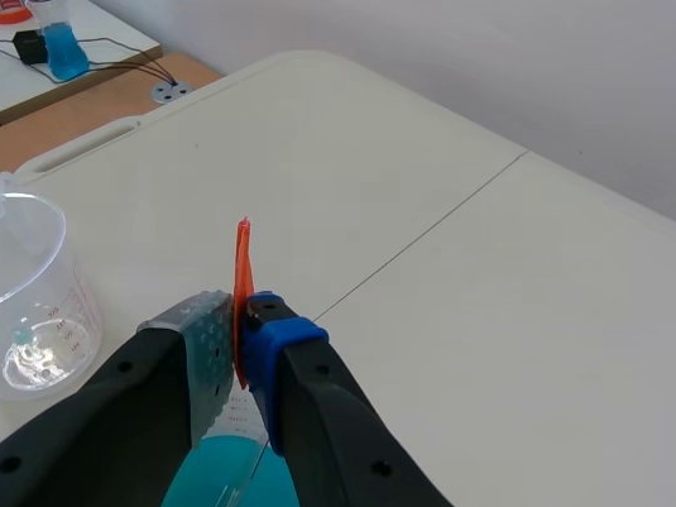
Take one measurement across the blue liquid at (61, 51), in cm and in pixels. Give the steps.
Actual size ≈ 5.8 cm
Endpoints: (48, 58), (78, 43)
Apparent size = √((78 - 48)² + (58 - 43)²) = 34 px
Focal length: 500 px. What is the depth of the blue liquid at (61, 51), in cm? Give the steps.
Depth = focal length · actual size / apparent size = 500 · 5.8 / 34 = 85.3 cm
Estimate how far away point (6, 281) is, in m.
0.293
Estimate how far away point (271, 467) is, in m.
0.229
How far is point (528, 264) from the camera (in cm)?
33.7
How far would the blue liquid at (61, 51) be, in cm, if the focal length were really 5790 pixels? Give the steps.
Depth = focal length · actual size / apparent size = 5790 · 5.8 / 34 = 987.7 cm
